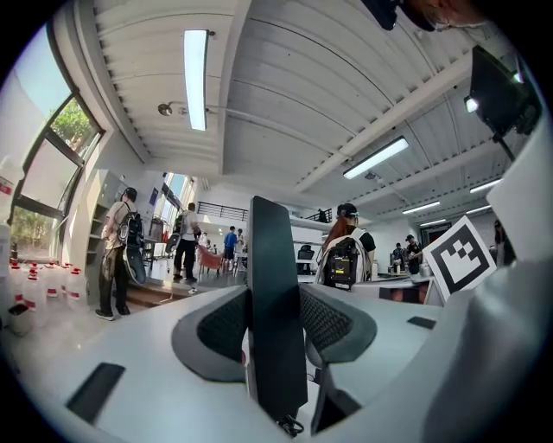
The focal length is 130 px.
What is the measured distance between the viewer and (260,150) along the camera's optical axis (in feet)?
7.20

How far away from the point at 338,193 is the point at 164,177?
17.253 ft

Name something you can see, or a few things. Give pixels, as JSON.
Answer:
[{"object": "handset", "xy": [272, 260]}]

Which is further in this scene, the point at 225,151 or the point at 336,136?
the point at 225,151

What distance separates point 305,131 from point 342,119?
0.57 m

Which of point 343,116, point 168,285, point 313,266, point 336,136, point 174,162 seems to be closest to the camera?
point 343,116

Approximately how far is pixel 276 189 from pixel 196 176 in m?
1.93

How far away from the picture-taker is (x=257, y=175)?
118.60 inches

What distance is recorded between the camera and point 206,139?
76.78 inches

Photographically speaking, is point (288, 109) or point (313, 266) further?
point (313, 266)

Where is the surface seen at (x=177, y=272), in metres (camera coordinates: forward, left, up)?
(2.450, 2.125, -1.115)

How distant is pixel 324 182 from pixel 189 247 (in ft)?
11.50

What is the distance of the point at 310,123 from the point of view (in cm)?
155.2

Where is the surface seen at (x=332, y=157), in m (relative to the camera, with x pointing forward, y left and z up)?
(2.102, -1.085, 1.205)

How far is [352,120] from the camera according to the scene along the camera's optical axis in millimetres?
1362

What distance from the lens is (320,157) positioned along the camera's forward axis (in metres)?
2.21

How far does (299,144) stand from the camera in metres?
1.99

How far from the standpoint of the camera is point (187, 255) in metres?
2.55
